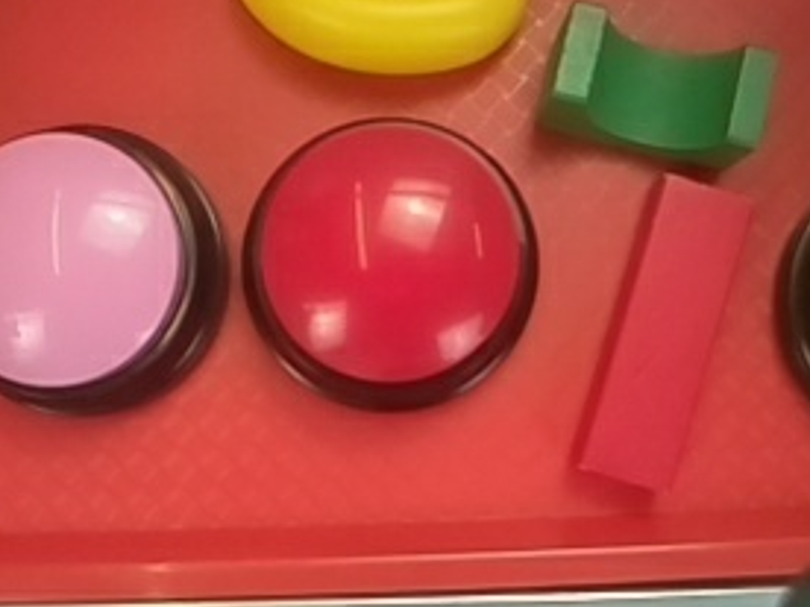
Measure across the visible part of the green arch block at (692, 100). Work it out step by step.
Real size ≈ 6.4 cm
Opposite edges: (555, 64), (768, 120)
Size in pixels = sqrt((768 - 555)^2 + (120 - 64)^2) = 220 px
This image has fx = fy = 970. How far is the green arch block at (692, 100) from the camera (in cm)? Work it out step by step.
Distance = focal length * real size / size in pixels = 970 * 6.4 / 220 = 28.2 cm
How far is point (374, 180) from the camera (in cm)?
27.9
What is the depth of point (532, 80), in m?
0.30
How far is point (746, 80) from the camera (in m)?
0.28
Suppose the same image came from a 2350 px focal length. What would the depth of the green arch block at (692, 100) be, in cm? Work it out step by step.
Distance = focal length * real size / size in pixels = 2350 * 6.4 / 220 = 68.4 cm
